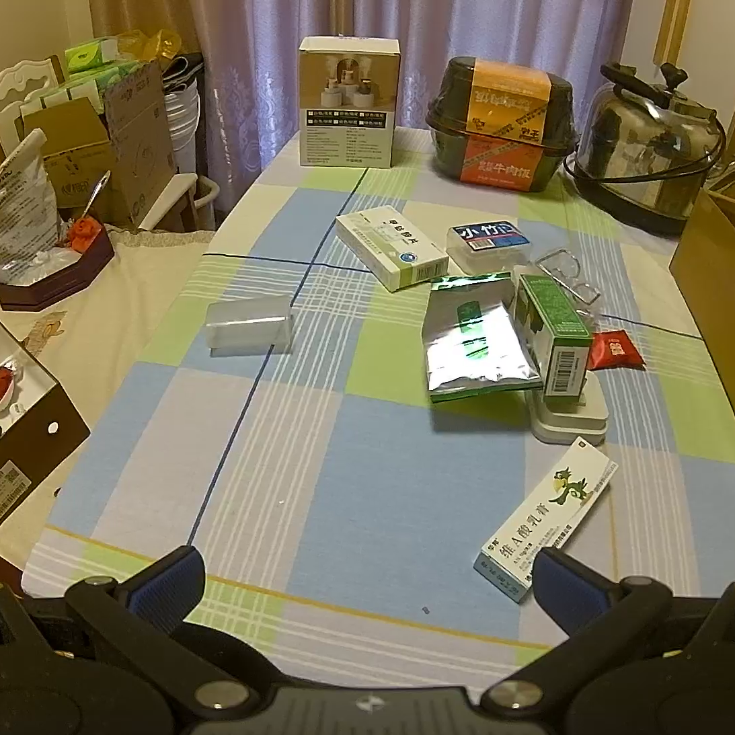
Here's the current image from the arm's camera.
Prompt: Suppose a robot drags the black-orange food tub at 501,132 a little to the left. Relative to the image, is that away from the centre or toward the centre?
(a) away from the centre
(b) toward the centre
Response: (b) toward the centre

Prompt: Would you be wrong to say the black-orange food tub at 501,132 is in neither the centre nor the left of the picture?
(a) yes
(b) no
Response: (b) no

